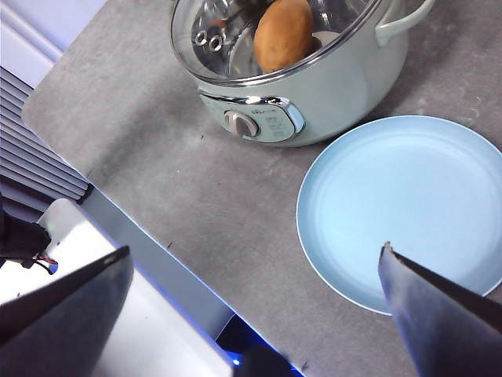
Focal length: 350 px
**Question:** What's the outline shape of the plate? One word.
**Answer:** Round

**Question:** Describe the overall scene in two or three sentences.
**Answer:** A pale cooker with a dial on its front sits on a grey surface, with an orange-brown oval item visible inside it. A light blue plate lies empty nearby. Dark gripper fingers poke in from the bottom of the frame, and a white piece of equipment is at the lower left.

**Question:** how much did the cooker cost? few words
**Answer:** Can't tell from the photo

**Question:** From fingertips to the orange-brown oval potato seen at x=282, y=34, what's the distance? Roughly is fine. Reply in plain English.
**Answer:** That's about 0.32 m.

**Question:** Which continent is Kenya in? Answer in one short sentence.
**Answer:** Kenya is in Africa.

